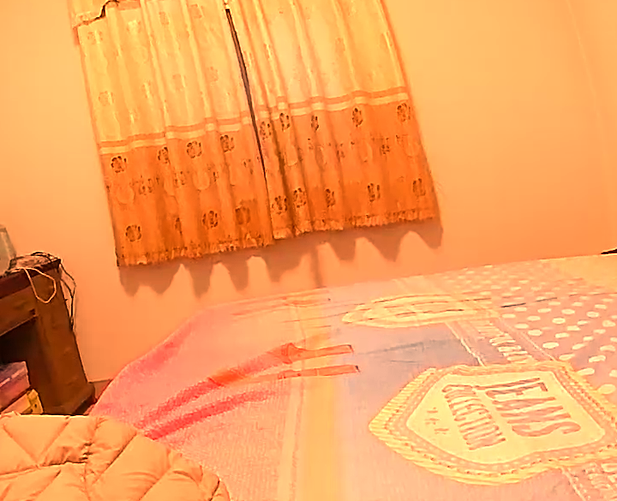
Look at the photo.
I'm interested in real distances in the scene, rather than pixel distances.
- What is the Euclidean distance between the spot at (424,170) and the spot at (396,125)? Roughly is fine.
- roughly 0.2 m
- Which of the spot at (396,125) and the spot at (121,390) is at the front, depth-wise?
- The nearer one is the spot at (121,390).
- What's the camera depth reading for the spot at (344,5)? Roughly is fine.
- I'd estimate 2.2 m.
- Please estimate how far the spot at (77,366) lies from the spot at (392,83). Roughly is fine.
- The distance is about 1.9 m.
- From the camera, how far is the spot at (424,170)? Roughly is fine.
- That's 2.3 m.
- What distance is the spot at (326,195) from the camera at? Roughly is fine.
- 2.3 m from the camera.
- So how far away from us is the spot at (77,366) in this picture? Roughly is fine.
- 2.3 m, roughly.
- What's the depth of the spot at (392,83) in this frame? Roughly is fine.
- 2.2 m.
